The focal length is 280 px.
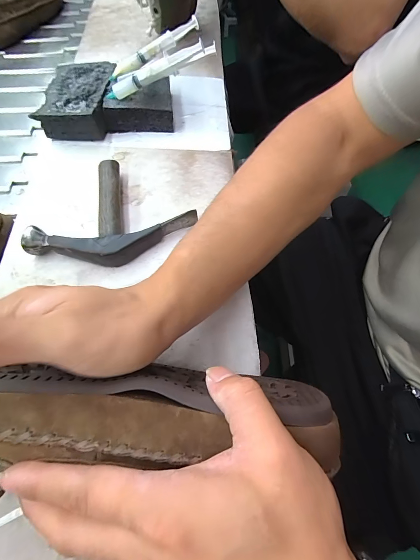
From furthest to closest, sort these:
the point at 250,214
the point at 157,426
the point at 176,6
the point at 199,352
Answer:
the point at 176,6, the point at 199,352, the point at 250,214, the point at 157,426

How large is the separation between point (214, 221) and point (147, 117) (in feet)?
0.782

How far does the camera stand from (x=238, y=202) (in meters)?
0.228

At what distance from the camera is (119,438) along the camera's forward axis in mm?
152

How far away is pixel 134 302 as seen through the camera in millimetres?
175

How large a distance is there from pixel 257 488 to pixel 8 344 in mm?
129

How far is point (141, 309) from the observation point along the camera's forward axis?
17.3cm

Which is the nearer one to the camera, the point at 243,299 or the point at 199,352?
the point at 199,352

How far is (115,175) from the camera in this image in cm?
31.9

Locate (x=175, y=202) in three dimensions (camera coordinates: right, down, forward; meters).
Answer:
(-0.040, -0.089, 0.328)

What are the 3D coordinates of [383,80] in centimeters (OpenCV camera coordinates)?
(12.7, -14.6, 20.8)

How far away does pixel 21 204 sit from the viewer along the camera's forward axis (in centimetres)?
40.1

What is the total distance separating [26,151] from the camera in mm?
461

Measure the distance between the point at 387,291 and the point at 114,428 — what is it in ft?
1.018

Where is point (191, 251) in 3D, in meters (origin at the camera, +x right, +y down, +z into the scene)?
(-0.013, -0.021, 0.205)

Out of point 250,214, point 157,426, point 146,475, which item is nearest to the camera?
point 146,475

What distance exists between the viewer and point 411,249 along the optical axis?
29.9 centimetres

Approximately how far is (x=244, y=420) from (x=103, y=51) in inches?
24.71

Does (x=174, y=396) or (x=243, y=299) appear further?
(x=243, y=299)

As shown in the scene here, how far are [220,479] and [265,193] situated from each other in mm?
191

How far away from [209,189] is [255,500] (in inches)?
11.68

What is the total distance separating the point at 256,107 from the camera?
0.736m

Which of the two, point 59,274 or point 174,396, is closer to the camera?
point 174,396
